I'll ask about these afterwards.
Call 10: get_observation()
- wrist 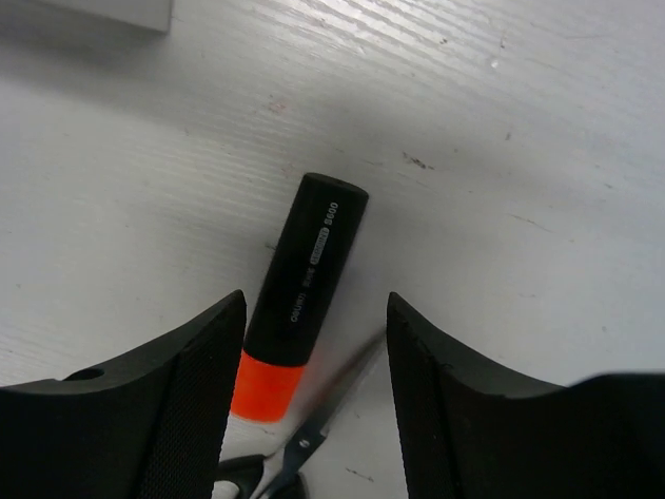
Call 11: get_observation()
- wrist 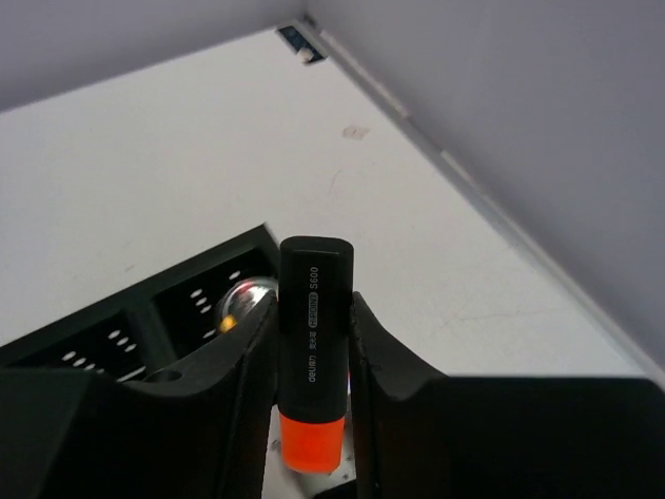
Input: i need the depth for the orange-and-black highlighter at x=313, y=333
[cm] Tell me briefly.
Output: Maybe 13.7 cm.
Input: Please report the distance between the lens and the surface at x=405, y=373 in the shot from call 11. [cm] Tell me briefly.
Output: Close to 7.9 cm.
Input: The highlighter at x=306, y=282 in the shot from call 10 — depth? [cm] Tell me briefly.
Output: Roughly 14.4 cm.
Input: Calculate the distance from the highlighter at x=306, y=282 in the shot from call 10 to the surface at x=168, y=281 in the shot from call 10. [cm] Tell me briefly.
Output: Just about 6.0 cm.
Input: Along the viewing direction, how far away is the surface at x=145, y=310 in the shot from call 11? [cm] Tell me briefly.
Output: Around 24.9 cm.
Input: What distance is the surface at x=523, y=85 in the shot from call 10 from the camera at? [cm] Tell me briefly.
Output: Close to 13.3 cm.
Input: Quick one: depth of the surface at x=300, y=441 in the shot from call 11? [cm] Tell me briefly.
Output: Around 15.6 cm.
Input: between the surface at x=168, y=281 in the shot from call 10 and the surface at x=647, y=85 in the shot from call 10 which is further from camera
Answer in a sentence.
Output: The surface at x=168, y=281 in the shot from call 10 is further away.
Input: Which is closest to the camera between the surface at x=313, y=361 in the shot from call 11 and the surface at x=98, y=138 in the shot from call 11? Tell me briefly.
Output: the surface at x=313, y=361 in the shot from call 11
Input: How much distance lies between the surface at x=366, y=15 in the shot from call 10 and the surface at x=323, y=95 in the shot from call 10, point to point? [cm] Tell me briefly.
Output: 2.7 cm
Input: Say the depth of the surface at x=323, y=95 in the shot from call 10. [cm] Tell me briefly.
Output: Roughly 13.6 cm from the viewpoint.
